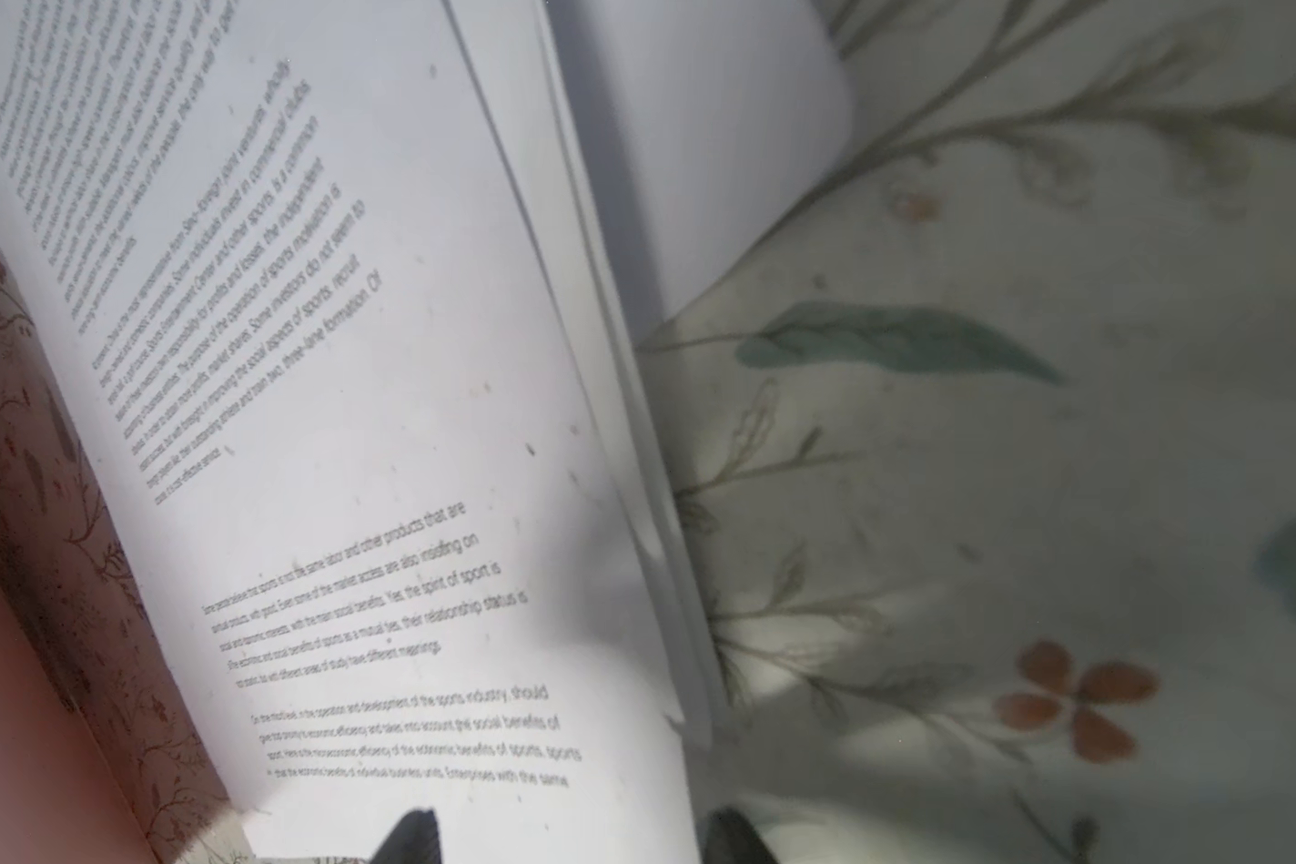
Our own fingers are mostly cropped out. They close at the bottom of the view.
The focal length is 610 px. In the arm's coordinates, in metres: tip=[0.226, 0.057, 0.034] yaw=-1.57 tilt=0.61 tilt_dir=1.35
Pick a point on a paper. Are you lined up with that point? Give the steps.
Paper: at (219, 136)
Going straight down, the gripper lands at: (645, 747)
Offset right in the image: about -0.095 m
Offset up in the image: about 0.102 m
Image right, in the arm's axes = (cos(yaw), sin(yaw)) = (cos(-1.57), sin(-1.57)) = (0.001, -1.000)
Image up, in the arm's axes = (-sin(yaw), cos(yaw)) = (1.000, 0.001)
Move = offset right * image right + offset up * image up = -0.095 * (0.001, -1.000) + 0.102 * (1.000, 0.001) = (0.102, 0.095) m
New position = tip + move = (0.226, 0.057) + (0.102, 0.095) = (0.328, 0.152) m
Length of the move = sqrt(0.102^2 + 0.095^2) = 0.139 m
Lined up (within 0.02 m)? 0.139 >= 0.02, so no
